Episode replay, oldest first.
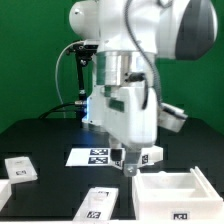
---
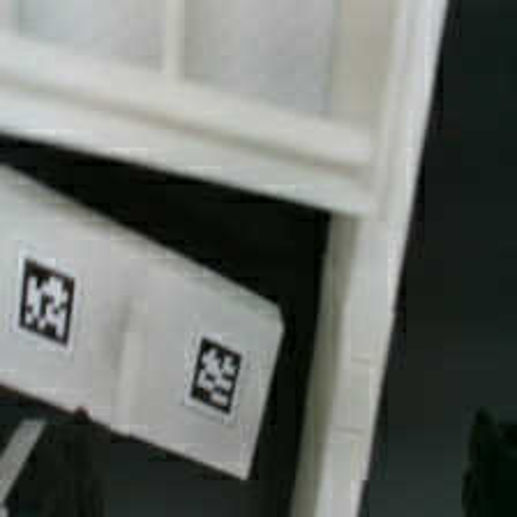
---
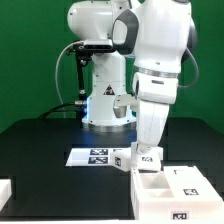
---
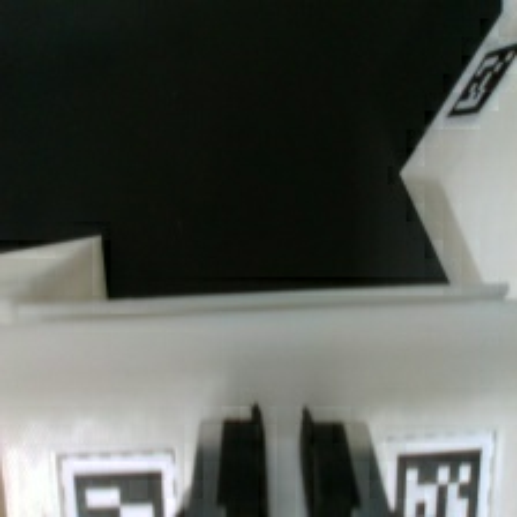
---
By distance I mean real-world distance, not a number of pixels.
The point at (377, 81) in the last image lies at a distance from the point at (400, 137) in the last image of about 1.6 cm.
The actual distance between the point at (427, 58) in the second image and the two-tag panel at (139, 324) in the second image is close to 12.6 cm.
